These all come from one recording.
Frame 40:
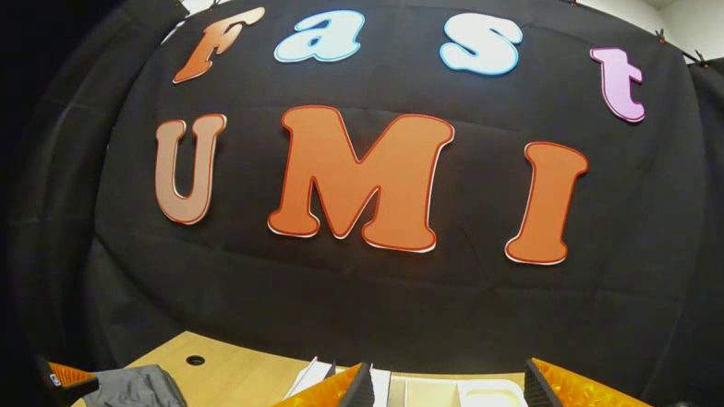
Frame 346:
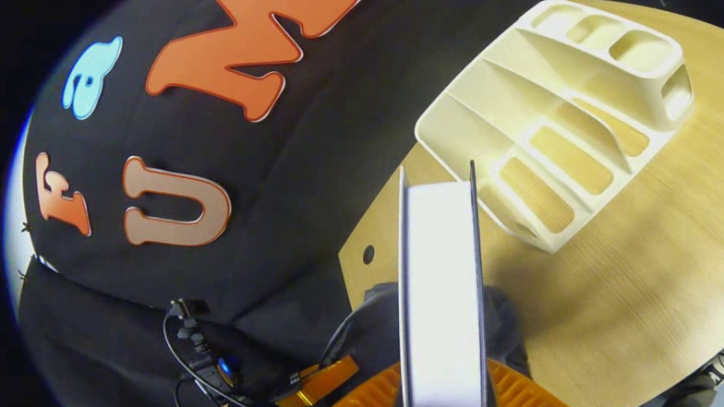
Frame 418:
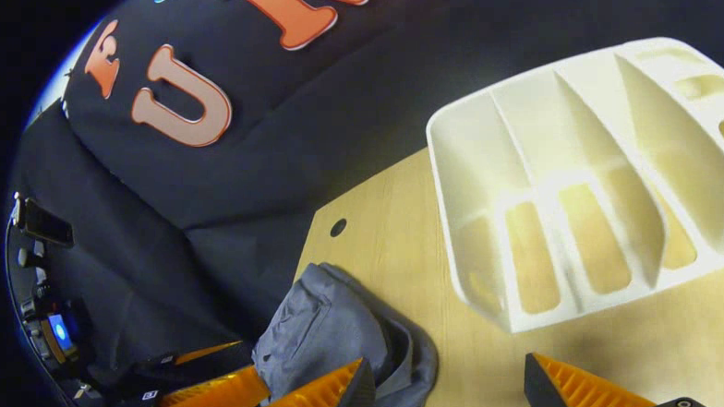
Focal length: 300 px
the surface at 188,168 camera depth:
732 mm
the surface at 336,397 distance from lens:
98 mm
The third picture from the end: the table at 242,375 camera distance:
580 mm
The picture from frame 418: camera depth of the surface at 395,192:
628 mm
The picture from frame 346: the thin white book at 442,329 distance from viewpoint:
93 mm
